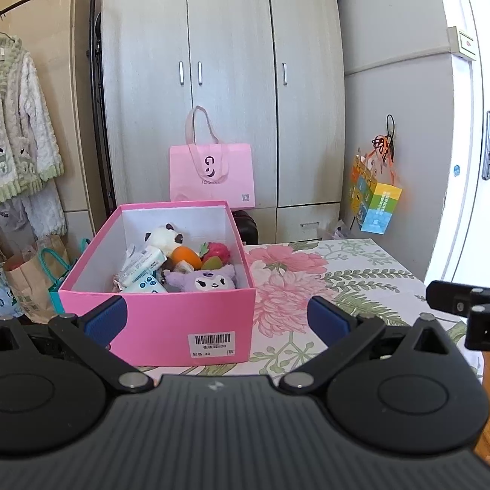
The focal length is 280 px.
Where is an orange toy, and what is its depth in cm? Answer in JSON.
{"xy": [182, 252], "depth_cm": 44.0}
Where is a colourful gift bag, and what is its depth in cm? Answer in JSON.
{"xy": [375, 199], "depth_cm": 82.6}
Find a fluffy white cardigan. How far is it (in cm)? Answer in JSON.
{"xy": [0, 148], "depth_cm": 73.0}
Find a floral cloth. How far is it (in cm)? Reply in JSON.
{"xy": [354, 274], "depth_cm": 46.2}
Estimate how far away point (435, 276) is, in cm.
69.6
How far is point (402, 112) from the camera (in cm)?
74.5
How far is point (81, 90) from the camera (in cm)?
106.3
